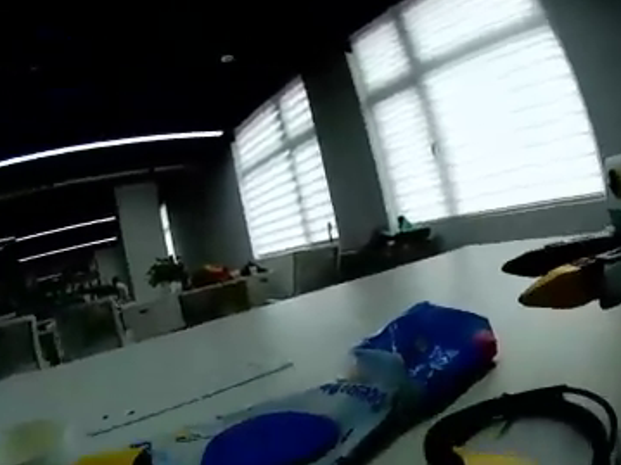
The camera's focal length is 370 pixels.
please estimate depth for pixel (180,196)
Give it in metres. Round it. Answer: 5.86 m.
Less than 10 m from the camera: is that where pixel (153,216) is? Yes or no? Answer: Yes.
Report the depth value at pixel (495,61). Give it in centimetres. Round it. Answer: 207 cm.
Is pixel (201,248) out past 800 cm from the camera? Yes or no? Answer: No.
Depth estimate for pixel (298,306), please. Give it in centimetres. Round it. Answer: 98 cm.
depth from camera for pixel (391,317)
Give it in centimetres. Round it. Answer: 65 cm.
